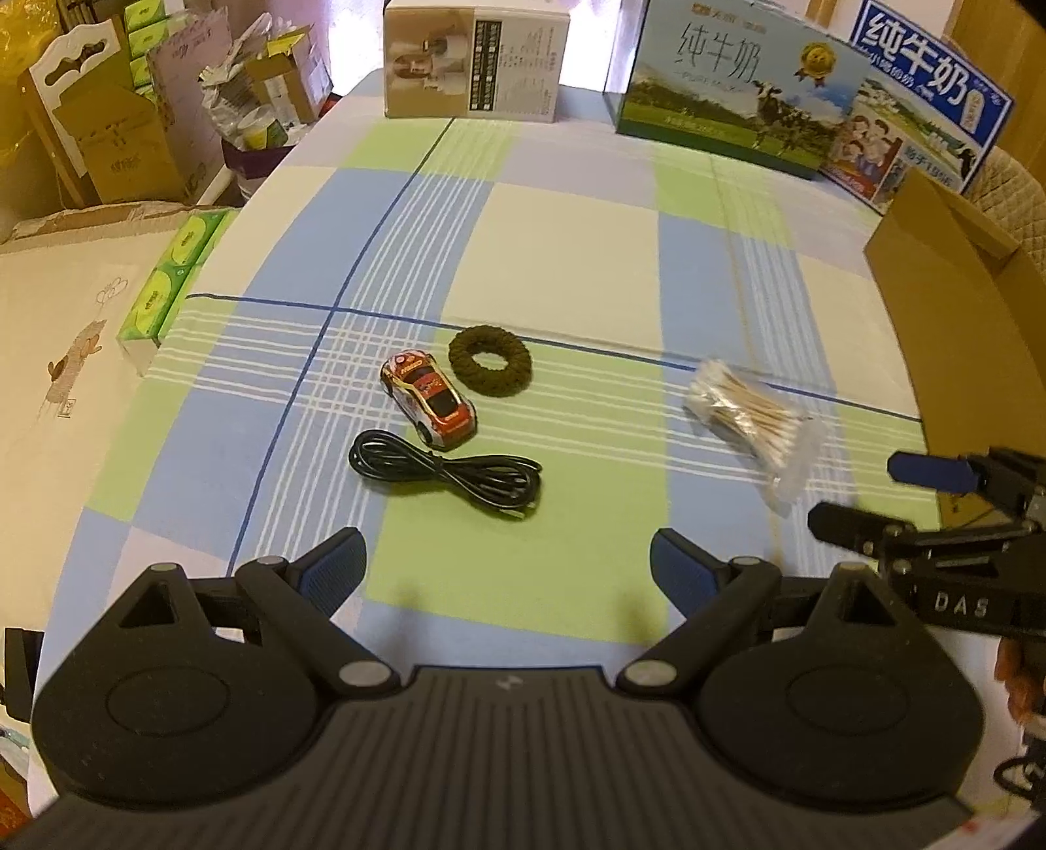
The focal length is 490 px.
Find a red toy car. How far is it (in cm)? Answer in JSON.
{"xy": [430, 407], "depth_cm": 24.9}
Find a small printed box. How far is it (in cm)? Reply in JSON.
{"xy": [471, 61], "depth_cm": 38.9}
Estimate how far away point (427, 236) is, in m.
0.346
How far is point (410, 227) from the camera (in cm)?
34.9
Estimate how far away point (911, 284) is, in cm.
32.7
